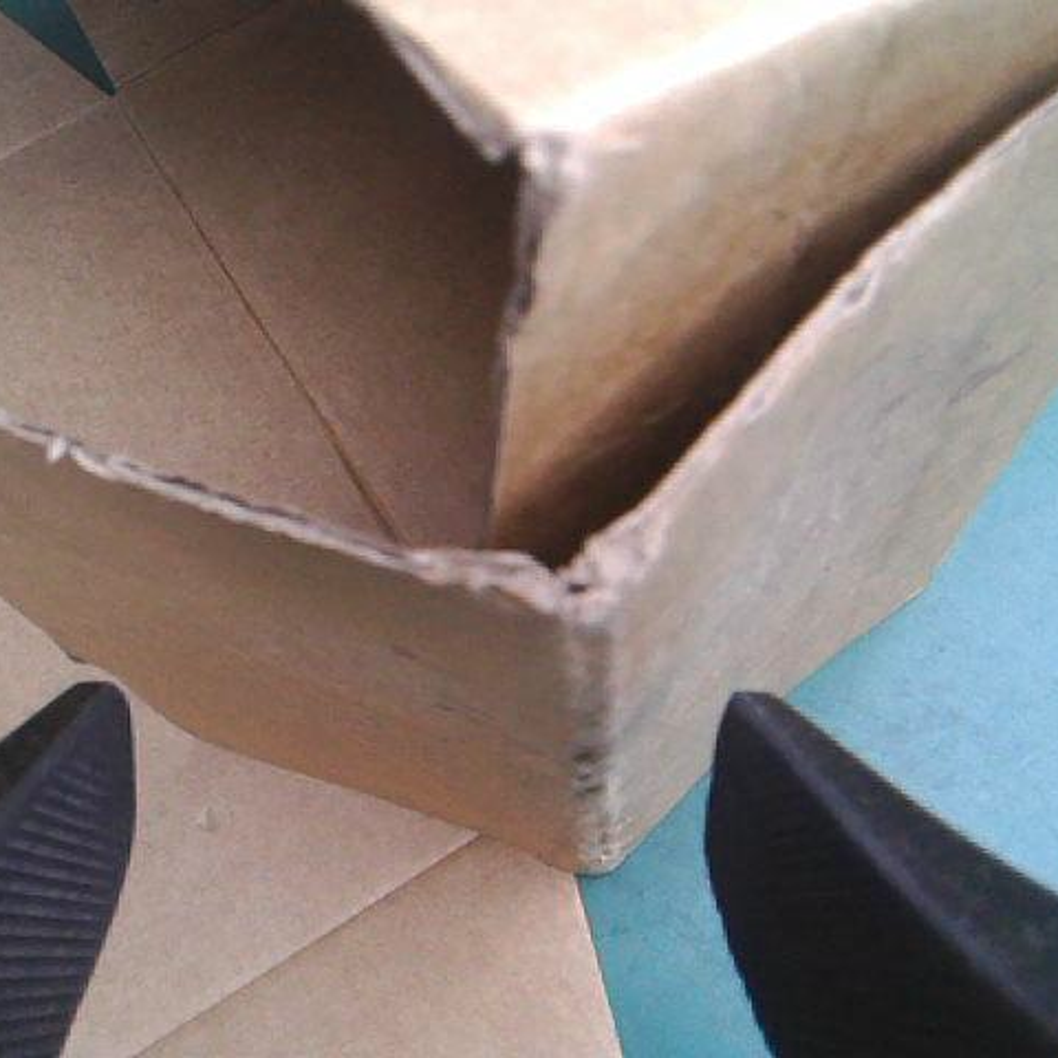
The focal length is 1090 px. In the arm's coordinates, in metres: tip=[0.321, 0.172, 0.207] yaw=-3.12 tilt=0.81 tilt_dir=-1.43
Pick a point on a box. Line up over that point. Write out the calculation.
Box: at (364, 353)
Going straight down, the gripper lands at: (486, 875)
Error right in the image ~ -0.032 m
Error up in the image ~ 0.140 m
Image right, in the arm's axes = (cos(yaw), sin(yaw)) = (cos(-3.12), sin(-3.12)) = (-1.000, -0.022)
Image up, in the arm's axes = (-sin(yaw), cos(yaw)) = (0.022, -1.000)
Move = error right * image right + error up * image up = -0.032 * (-1.000, -0.022) + 0.140 * (0.022, -1.000) = (0.035, -0.139) m
Target = tip + move = (0.321, 0.172) + (0.035, -0.139) = (0.356, 0.033) m
Length of the move = sqrt(0.035**2 + (-0.139)**2) = 0.143 m
Lined up already (within 0.02 m)? 0.143 >= 0.02, so no
